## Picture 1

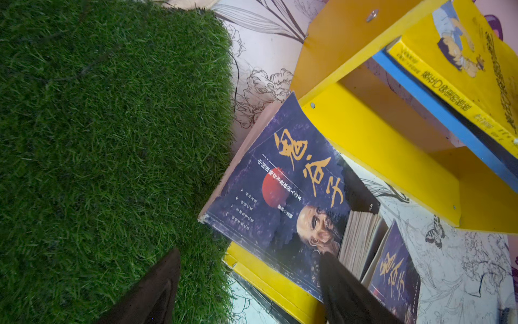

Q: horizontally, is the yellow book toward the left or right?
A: Right
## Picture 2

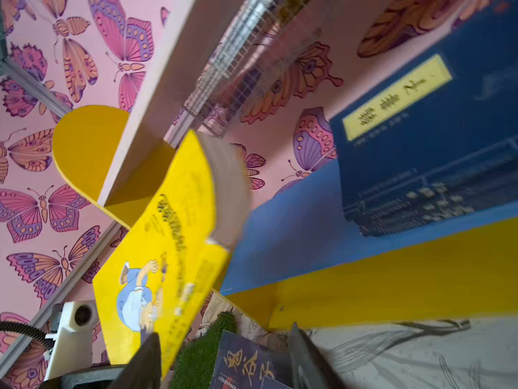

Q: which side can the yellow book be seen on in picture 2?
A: Left
